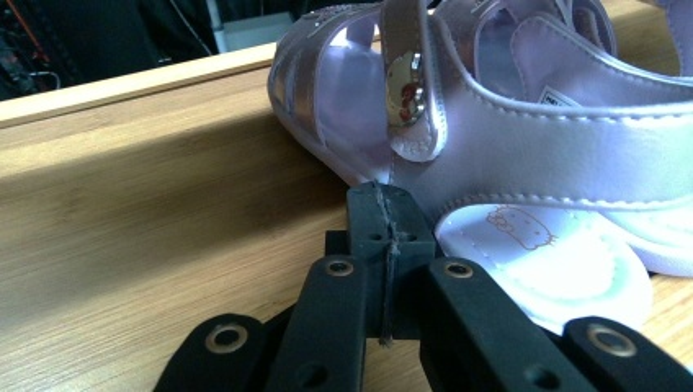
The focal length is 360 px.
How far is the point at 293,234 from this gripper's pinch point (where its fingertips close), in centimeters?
3.1

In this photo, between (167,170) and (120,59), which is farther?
(120,59)

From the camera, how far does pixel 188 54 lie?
5.486 ft

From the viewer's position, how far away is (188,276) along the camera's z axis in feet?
0.371

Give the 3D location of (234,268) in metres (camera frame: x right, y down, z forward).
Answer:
(-0.036, 0.024, 0.115)

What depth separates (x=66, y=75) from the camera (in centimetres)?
149.6

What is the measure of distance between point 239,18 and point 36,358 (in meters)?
1.620

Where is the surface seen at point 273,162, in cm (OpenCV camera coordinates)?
(-3.1, -1.4, 15.1)

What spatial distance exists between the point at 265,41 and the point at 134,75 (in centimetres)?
138.7

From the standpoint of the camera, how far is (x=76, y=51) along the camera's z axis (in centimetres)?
147.6

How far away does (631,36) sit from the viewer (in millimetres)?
225

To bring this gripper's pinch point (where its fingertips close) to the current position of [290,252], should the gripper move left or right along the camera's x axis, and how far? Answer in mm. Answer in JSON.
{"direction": "left", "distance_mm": 29}

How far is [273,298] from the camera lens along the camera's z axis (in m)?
0.108

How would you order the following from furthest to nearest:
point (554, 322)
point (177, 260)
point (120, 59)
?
point (120, 59) → point (177, 260) → point (554, 322)

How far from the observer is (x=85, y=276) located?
11.4 centimetres

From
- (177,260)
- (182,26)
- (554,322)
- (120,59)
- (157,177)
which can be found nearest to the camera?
(554,322)

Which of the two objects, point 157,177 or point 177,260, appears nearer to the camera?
point 177,260

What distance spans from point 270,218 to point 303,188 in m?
0.018

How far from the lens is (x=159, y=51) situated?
1.647 metres

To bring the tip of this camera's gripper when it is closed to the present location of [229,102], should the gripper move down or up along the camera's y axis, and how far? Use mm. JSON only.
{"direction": "up", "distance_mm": 56}

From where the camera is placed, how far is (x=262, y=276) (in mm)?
113

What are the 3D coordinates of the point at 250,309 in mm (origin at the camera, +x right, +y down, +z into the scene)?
(-28, 34, 105)

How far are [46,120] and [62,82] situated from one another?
5.687 ft

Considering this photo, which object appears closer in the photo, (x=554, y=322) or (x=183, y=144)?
(x=554, y=322)

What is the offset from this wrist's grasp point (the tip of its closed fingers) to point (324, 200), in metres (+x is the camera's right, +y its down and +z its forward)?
(-0.018, -0.006, 0.022)

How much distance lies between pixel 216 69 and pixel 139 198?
0.310 feet
